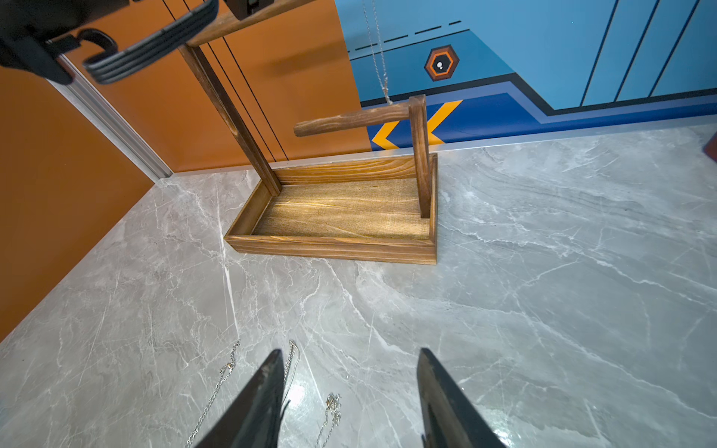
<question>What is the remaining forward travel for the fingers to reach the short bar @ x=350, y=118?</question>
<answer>21.8cm</answer>
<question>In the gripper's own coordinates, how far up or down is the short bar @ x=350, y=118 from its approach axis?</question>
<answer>5.8cm up</answer>
